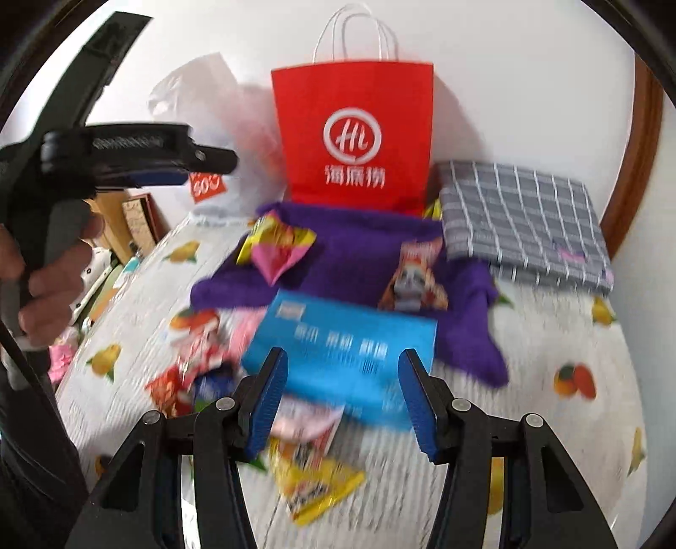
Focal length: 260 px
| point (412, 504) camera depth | 156 millimetres |
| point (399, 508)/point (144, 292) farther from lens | point (144, 292) |
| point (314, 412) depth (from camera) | 189 millimetres |
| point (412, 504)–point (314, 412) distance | 120 millimetres |
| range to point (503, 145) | 361 millimetres |
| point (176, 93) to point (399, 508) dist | 568 millimetres |
